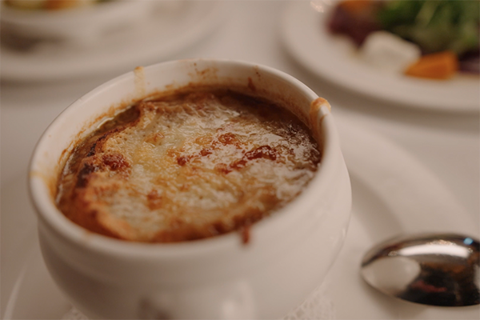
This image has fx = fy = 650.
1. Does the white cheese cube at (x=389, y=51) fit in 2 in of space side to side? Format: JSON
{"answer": true}
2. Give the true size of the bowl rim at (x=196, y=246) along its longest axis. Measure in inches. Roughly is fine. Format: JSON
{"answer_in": 4}
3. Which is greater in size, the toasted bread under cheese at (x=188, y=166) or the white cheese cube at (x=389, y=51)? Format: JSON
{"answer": "toasted bread under cheese"}
